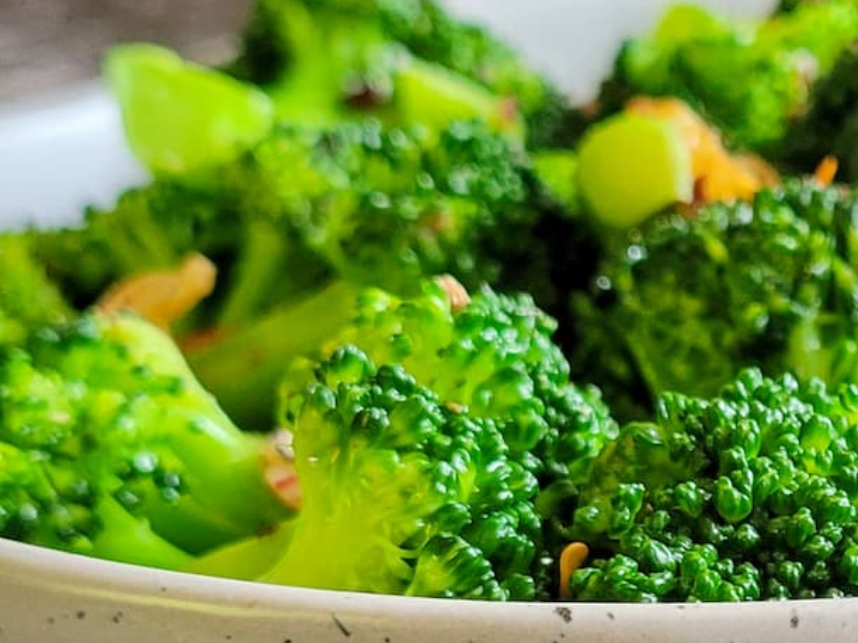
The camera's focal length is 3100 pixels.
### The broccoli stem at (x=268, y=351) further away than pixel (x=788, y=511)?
Yes.

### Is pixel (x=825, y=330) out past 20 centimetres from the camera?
Yes.

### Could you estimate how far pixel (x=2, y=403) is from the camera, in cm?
23.7 centimetres.

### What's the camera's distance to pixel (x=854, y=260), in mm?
244 millimetres.

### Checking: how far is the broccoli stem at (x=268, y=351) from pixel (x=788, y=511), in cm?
7.6 centimetres.

